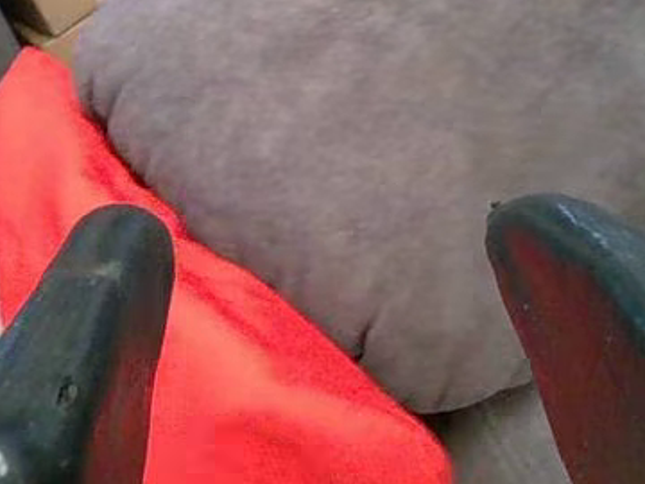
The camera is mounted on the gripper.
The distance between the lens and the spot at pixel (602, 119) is 26.5 cm.
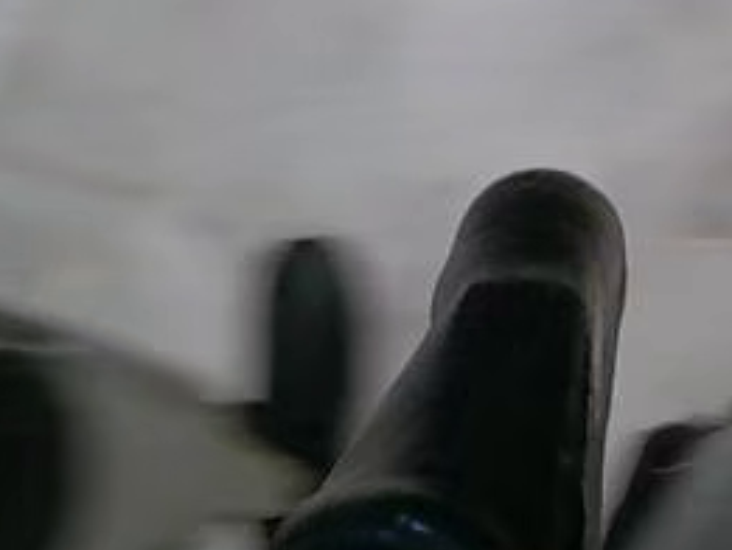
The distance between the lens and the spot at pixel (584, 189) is 10.3 cm.
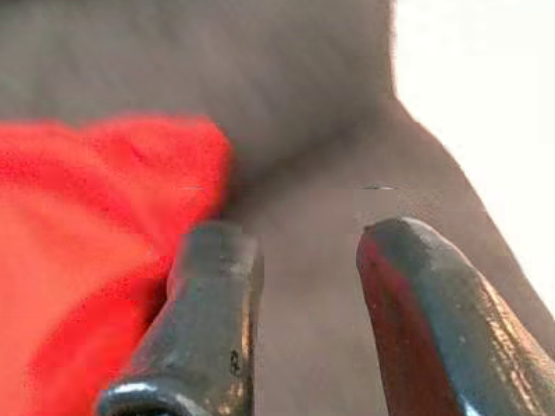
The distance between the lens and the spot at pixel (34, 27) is 41.7 cm.
